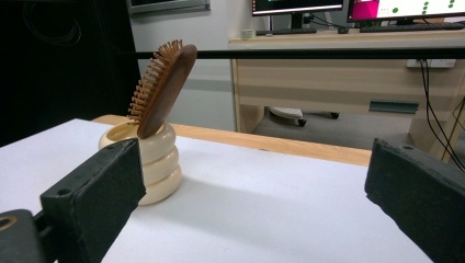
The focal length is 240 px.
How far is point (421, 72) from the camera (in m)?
1.11
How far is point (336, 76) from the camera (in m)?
1.29
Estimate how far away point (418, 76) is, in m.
1.12
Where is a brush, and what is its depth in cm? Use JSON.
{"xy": [163, 79], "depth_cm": 25.2}
